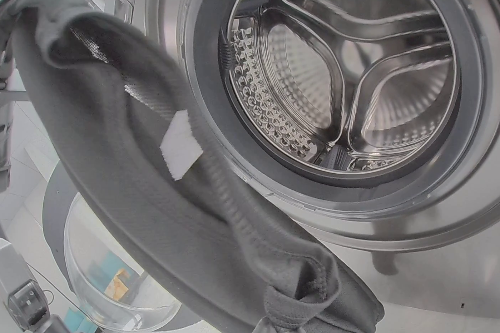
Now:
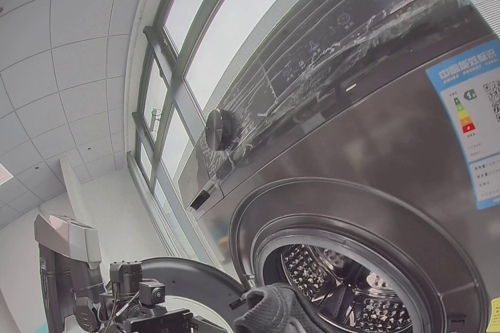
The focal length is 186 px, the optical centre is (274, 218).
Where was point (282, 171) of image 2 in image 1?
out of view
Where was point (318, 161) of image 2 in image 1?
out of view
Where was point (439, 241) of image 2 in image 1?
out of view
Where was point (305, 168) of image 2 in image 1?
out of view
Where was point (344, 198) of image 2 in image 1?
out of view
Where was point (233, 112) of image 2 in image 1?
out of view
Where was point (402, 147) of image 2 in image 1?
out of view
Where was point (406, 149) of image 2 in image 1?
out of view
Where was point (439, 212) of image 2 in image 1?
out of view
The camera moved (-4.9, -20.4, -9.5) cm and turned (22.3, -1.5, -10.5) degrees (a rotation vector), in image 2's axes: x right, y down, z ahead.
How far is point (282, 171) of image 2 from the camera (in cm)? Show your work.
In image 1: out of view, so can't triangulate
Depth by eye ~ 21.3 cm
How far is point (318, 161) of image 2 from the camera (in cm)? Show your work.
In image 1: out of view, so can't triangulate
Depth by eye ~ 17.7 cm
